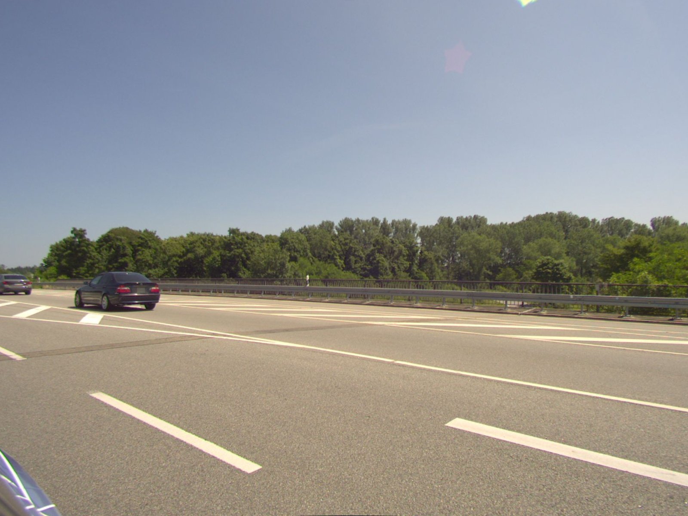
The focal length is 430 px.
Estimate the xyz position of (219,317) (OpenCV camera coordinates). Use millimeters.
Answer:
(-3955, 1862, 13741)

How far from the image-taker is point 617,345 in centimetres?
820

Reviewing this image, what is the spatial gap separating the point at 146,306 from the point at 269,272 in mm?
43813

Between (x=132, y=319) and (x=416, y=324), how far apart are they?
8.51 meters

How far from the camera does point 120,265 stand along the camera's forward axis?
56875 millimetres

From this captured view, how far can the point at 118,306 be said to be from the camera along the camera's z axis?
47.8 ft

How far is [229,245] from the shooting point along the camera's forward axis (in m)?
65.0

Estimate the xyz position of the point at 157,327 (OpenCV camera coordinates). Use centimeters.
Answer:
(-477, 172, 1108)

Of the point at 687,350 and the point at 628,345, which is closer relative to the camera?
the point at 687,350

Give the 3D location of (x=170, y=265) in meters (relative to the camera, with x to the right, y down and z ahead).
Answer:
(-29.75, 1.18, 74.31)

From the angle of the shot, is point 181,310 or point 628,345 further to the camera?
point 181,310

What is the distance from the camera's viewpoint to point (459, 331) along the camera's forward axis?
34.1 feet

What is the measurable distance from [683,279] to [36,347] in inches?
823

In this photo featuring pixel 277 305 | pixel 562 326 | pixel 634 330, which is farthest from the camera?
pixel 277 305

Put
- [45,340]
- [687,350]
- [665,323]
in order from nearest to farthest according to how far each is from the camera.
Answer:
1. [687,350]
2. [45,340]
3. [665,323]

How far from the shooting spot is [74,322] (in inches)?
490

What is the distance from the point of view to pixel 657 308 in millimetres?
14412

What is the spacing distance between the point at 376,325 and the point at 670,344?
6458mm

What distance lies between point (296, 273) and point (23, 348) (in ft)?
177

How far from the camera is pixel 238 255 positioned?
63680mm

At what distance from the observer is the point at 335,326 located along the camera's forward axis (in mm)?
11462

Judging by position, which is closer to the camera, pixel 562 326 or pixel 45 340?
pixel 45 340

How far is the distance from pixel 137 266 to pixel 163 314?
212 feet
